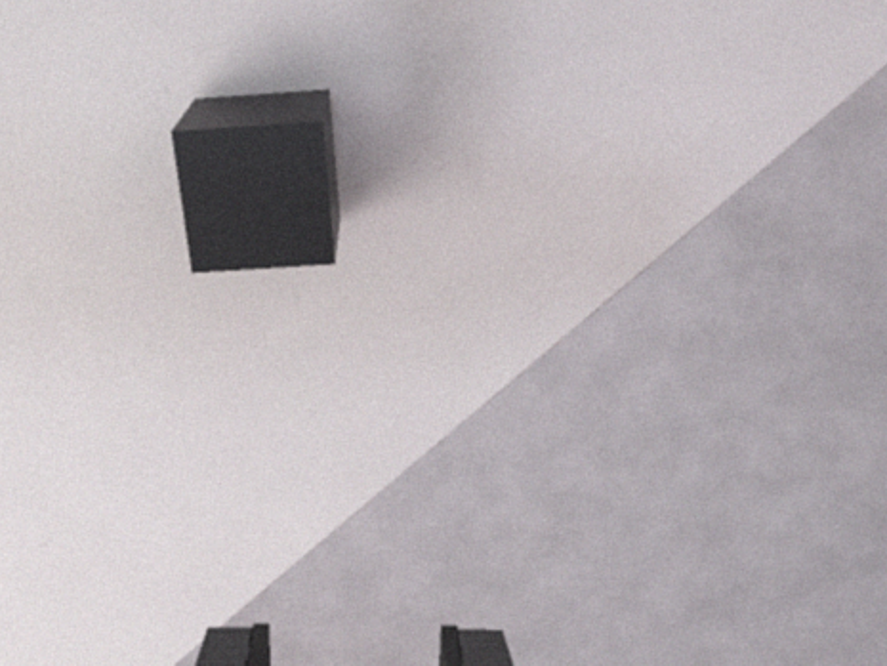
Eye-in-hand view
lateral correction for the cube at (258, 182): left
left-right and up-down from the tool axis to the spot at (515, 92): 4.9 cm to the right / 2.3 cm up
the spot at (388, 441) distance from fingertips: 26.6 cm
